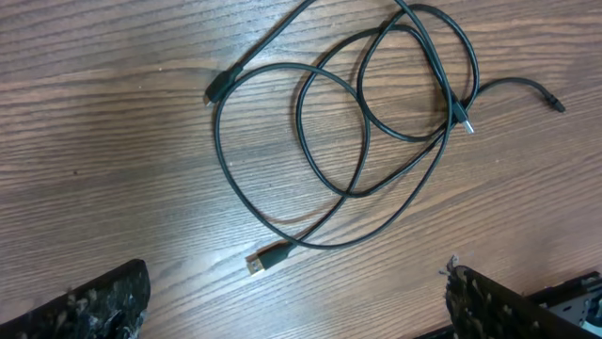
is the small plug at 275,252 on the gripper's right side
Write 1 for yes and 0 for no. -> 0
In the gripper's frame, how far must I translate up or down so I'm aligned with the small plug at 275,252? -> down 12.4 centimeters
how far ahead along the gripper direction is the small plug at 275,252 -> 15.4 centimeters
